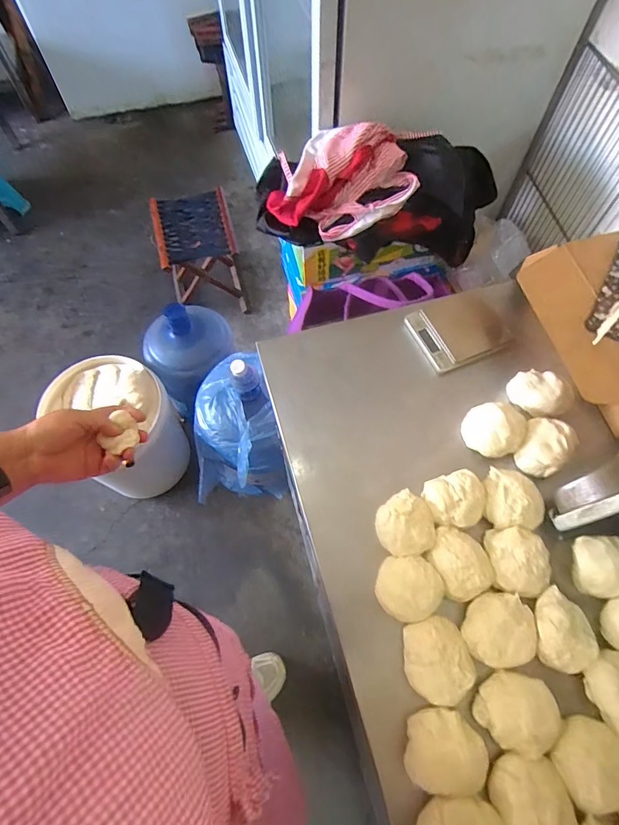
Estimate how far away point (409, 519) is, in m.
0.498
